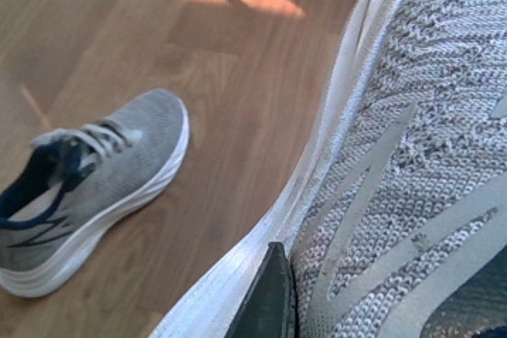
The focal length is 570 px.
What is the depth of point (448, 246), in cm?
7.2
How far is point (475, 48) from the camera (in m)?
0.10
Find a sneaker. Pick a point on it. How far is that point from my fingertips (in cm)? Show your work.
Where the fingertips would meet: pixel (301, 260), depth ≈ 10.0 cm
Sneaker: pixel (88, 176), depth ≈ 53.9 cm
Ahead = object depth - fingertip depth = 53.9 - 10.0 = 43.9 cm
Right of the fingertips ≈ -16.9 cm
Down from the fingertips ≈ 1.8 cm
Total distance = sqrt(ahead^2 + right^2 + down^2) = sqrt(43.9^2 + (-16.9)^2 + 1.8^2) = 47.1 cm
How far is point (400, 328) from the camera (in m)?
0.07
